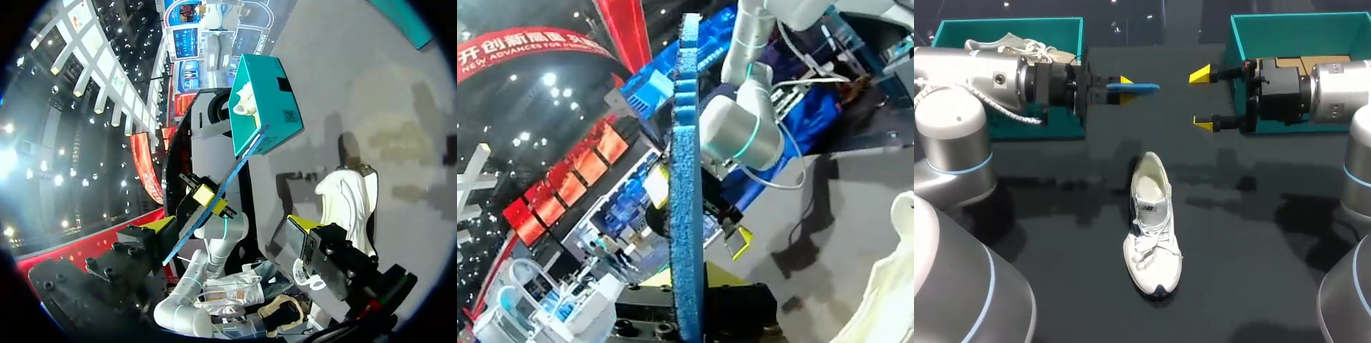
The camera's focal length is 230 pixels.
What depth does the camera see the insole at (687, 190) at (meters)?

0.07 meters.

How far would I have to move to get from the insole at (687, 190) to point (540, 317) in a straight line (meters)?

5.79 meters.

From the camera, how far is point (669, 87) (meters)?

2.45 meters.

